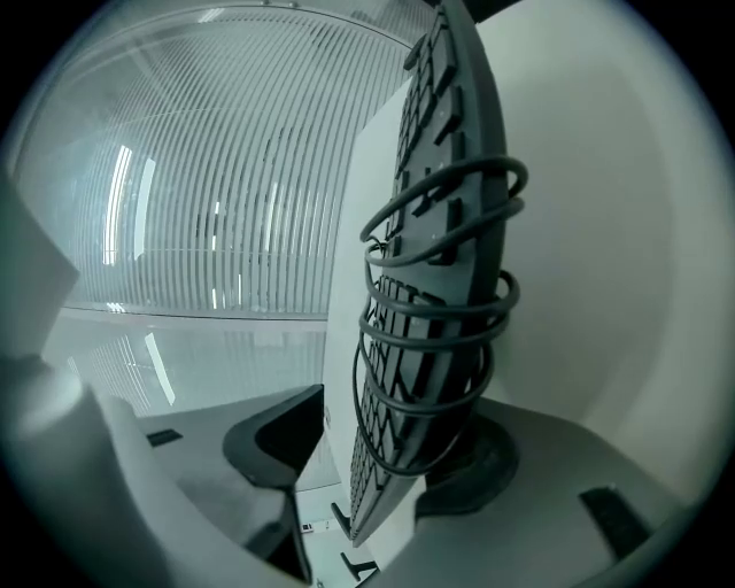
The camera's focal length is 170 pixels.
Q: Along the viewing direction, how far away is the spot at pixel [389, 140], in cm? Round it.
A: Roughly 17 centimeters.
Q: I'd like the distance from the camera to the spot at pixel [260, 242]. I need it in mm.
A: 331 millimeters from the camera.
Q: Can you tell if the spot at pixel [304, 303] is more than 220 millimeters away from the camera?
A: yes
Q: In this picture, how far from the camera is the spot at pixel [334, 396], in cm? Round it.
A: 37 centimeters.
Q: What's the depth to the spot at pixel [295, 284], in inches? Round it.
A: About 15 inches from the camera.
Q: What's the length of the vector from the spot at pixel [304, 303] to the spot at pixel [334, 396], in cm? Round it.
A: Approximately 23 centimeters.
